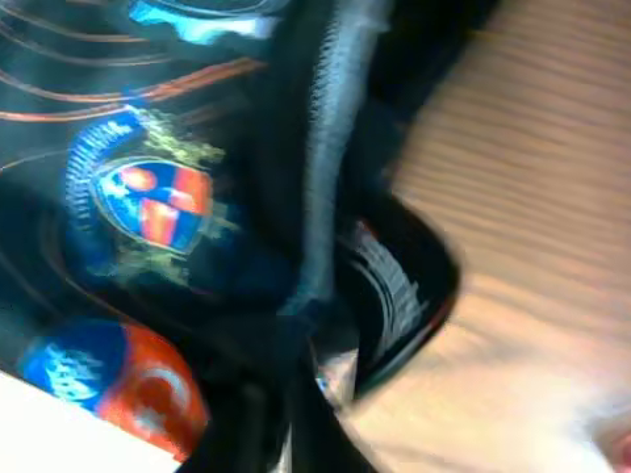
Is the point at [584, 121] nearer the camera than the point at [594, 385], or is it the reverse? point at [584, 121]
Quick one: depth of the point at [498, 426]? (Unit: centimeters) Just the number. 19.4
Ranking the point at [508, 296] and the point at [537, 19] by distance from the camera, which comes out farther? point at [508, 296]
